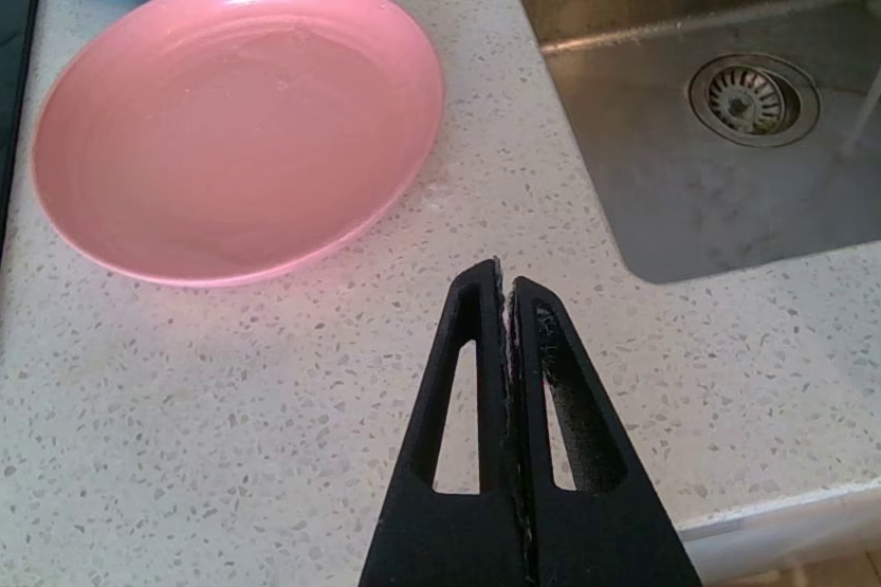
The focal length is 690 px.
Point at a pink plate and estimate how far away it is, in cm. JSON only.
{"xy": [240, 120], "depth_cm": 36.4}
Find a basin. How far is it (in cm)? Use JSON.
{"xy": [714, 30], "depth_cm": 66.9}
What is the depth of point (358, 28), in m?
0.367
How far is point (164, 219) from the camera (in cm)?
33.0
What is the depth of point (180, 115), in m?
0.367
